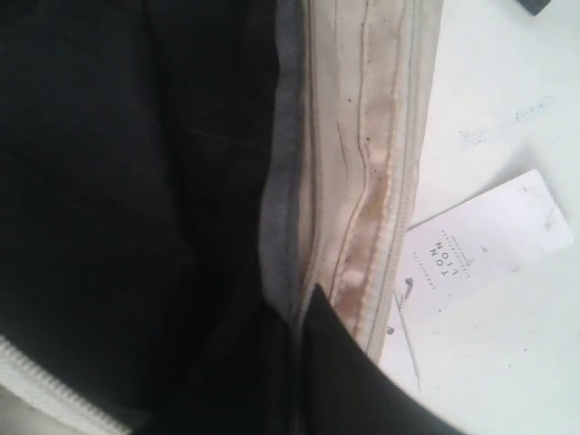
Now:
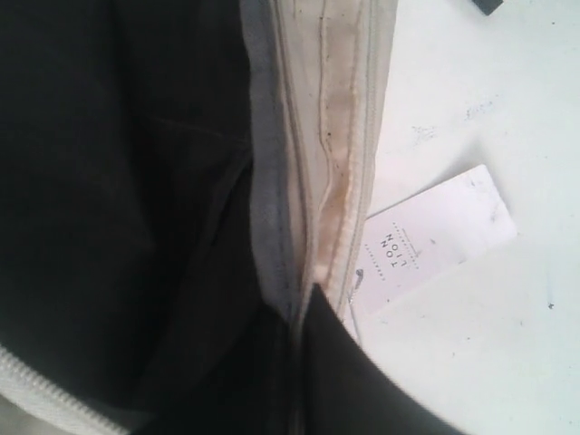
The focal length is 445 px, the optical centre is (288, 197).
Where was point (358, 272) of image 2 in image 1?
[407, 281]
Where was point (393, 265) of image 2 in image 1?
[444, 273]
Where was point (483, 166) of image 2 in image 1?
[535, 171]
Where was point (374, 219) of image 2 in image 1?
[422, 227]
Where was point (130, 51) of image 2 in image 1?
[177, 66]
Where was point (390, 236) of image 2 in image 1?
[439, 245]
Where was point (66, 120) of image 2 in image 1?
[120, 134]
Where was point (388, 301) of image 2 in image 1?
[439, 311]
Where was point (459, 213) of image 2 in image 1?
[512, 219]
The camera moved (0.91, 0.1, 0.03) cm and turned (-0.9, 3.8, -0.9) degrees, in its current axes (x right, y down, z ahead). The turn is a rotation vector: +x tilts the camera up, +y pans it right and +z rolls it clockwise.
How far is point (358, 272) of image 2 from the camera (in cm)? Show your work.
Same point in image 1: (407, 281)
Lens distortion: small
Without the rotation = (407, 281) rotated by (0.9, -3.8, 0.9) degrees = (374, 274)
Shift in x = 374 − 358 = 16 px
Pixels from centre = 374 − 288 = 86 px
Depth = (focal length × move right − pixels from centre × move ahead) ÷ shift = (445 × 0.91 − 86 × 0.03) ÷ 16 = (404.95 − 2.58) ÷ 16 = 402.37 ÷ 16 = 25.1 cm
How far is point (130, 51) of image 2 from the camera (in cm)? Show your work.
Same point in image 1: (177, 66)
Lens distortion: small
Without the rotation = (177, 66) rotated by (0.9, -3.8, 0.9) degrees = (147, 54)
Shift in x = 147 − 130 = 17 px
Pixels from centre = 147 − 288 = -141 px
Depth = (focal length × move right − pixels from centre × move ahead) ÷ shift = (445 × 0.91 − (-141) × 0.03) ÷ 17 = (404.95 − (-4.23)) ÷ 17 = 409.18 ÷ 17 = 24.1 cm
